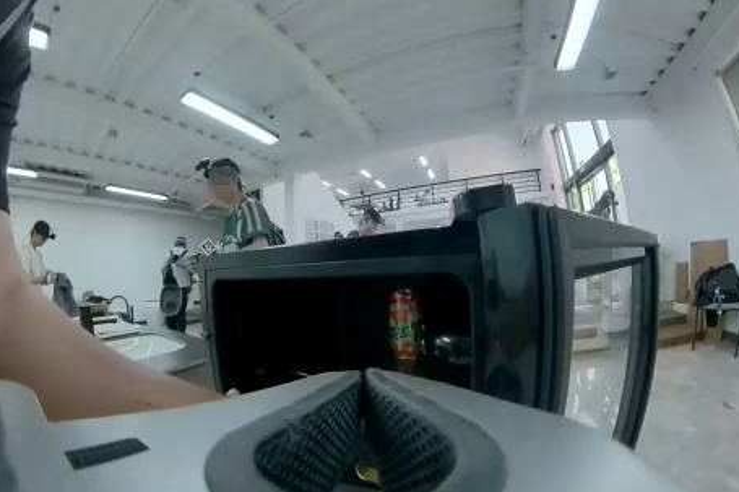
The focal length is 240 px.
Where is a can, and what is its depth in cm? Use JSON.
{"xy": [400, 312], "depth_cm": 37.4}
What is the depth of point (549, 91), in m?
2.314
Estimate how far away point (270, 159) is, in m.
3.958
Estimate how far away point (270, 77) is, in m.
2.112
